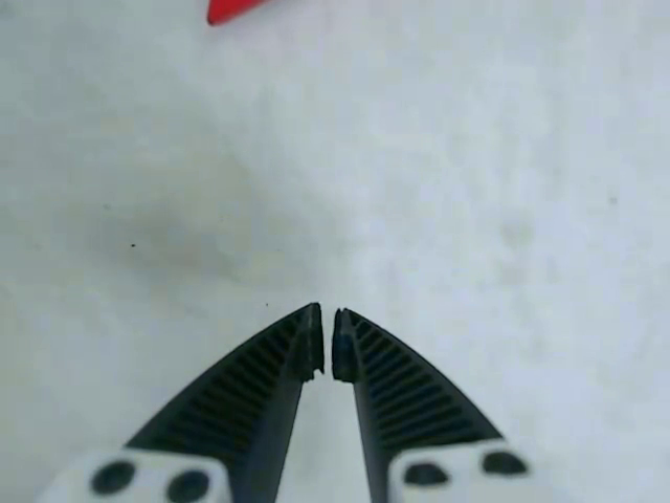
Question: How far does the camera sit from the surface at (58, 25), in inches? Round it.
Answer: Approximately 4 inches.

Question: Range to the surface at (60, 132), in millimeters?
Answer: About 115 millimeters.

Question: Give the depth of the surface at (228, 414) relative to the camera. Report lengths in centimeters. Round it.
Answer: 9 centimeters from the camera.

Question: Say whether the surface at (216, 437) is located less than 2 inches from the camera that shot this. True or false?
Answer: false

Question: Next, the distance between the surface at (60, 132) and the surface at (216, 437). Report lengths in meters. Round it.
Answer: roughly 0.08 meters

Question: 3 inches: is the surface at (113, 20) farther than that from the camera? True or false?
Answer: true

